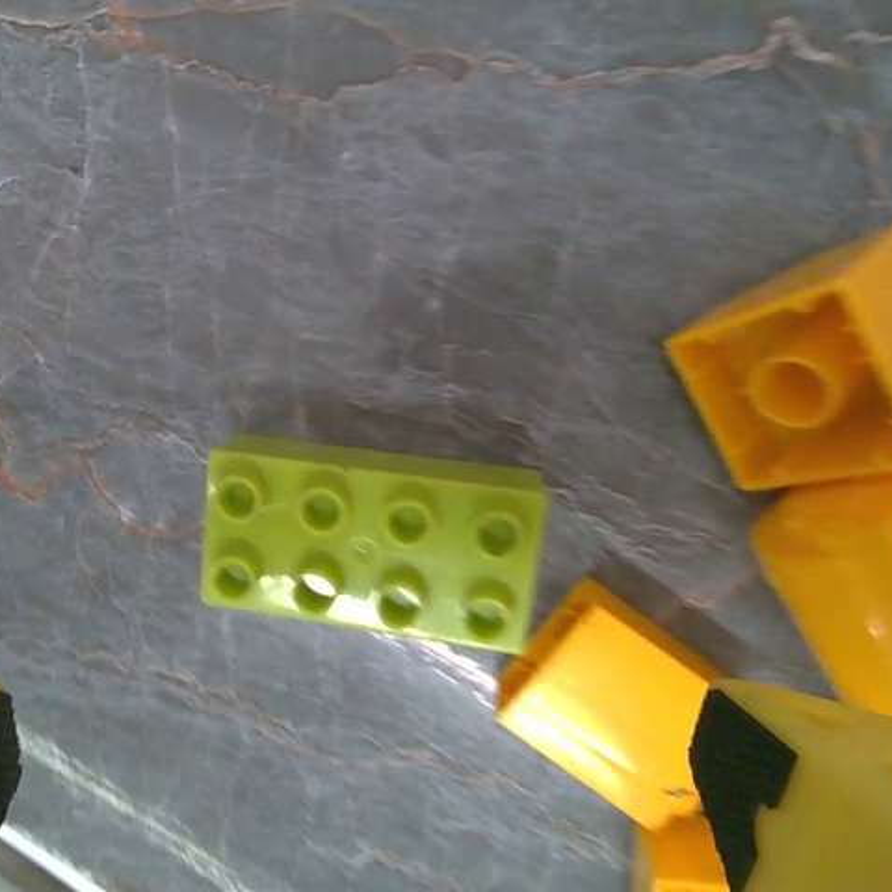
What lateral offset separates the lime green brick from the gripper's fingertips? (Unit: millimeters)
right 4mm

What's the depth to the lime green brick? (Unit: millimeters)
135mm

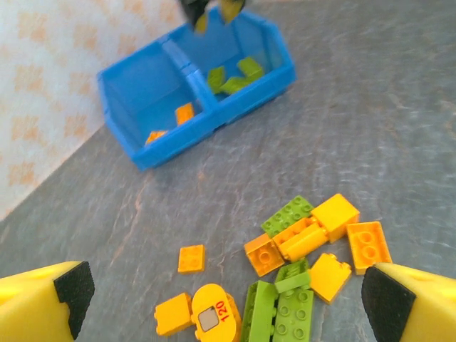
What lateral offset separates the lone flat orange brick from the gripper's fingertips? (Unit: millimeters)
left 46mm

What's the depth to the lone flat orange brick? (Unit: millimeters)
349mm

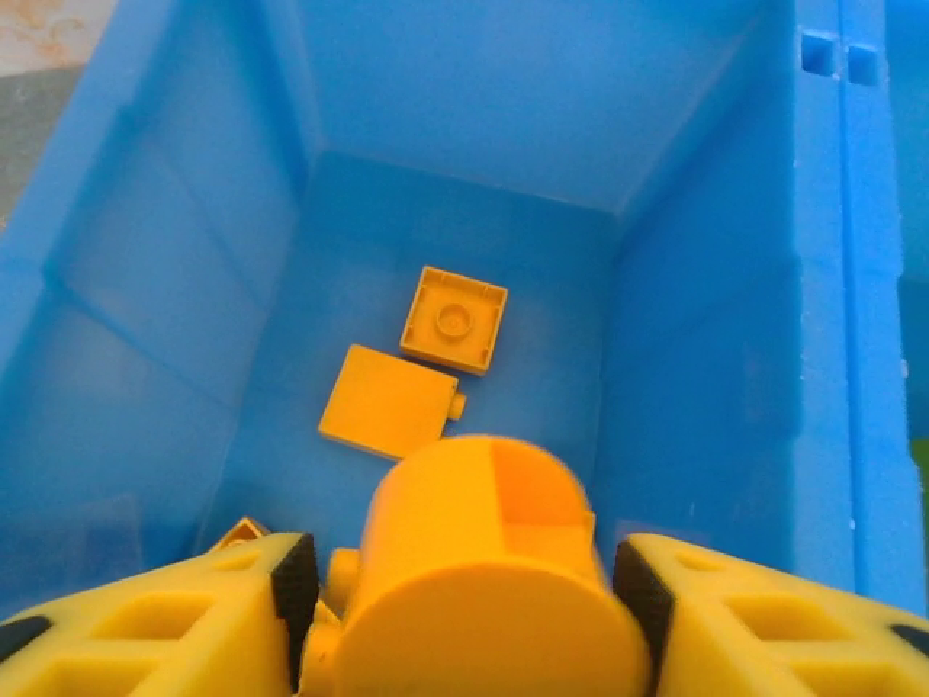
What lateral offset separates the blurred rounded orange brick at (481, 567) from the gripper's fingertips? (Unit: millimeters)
right 2mm

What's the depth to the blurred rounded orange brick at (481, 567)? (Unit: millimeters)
64mm

